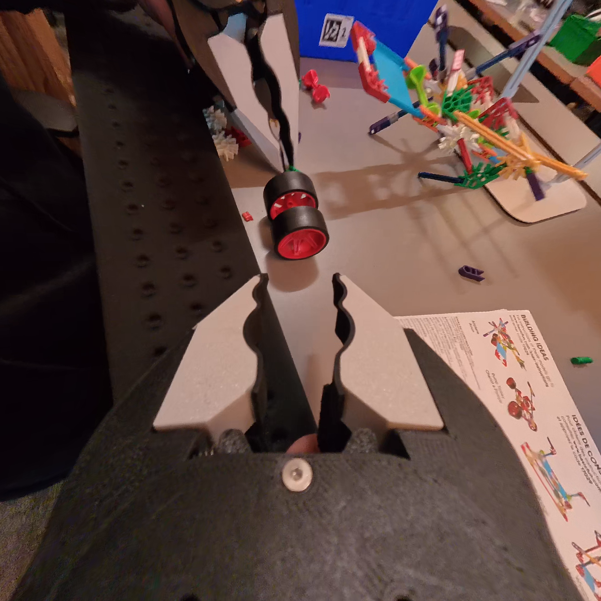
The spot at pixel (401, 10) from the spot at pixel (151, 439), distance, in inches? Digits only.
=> 20.5
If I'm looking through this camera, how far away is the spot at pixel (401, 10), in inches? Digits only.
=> 13.0
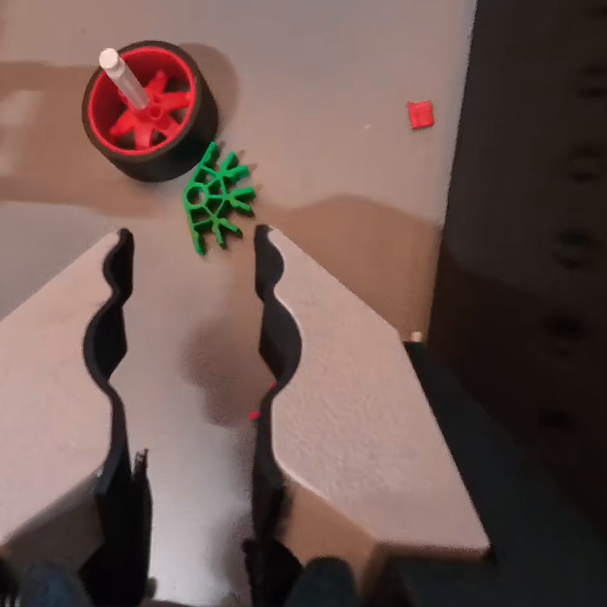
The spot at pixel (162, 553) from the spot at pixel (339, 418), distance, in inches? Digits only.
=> 4.5
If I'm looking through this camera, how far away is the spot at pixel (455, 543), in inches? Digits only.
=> 2.7
